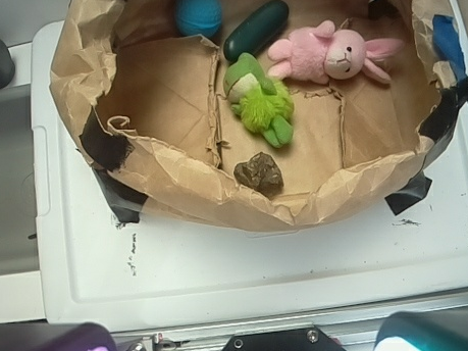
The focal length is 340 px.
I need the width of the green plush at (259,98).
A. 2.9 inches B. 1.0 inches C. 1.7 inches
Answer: C
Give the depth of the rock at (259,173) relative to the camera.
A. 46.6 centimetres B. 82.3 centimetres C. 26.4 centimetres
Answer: C
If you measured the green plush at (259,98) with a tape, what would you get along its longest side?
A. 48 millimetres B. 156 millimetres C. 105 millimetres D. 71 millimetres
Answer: D
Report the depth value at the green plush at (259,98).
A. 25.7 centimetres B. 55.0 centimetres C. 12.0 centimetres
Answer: A
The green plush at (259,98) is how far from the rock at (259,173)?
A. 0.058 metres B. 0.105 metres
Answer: A
